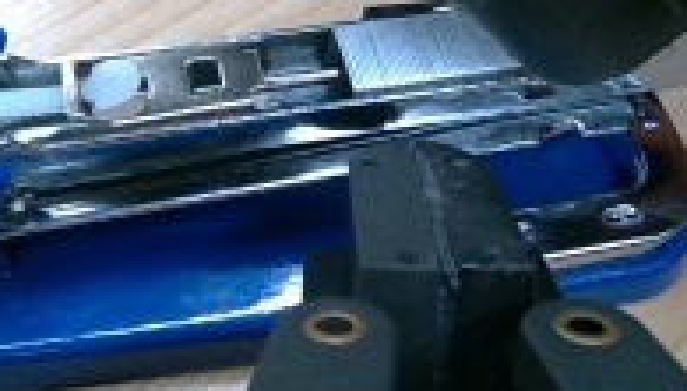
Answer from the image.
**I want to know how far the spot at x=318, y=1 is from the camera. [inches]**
6.2 inches

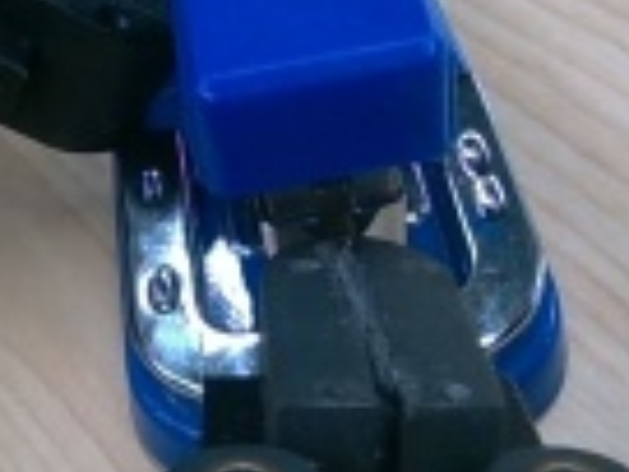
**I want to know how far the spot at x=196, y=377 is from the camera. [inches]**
4.4 inches

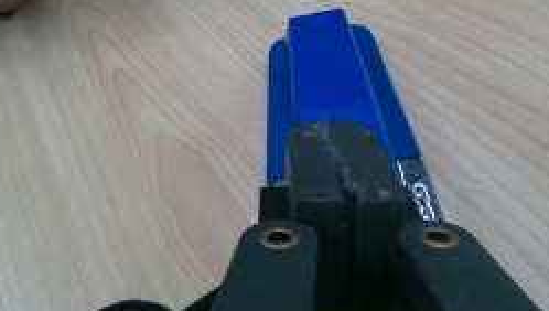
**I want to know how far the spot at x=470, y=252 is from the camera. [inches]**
2.6 inches

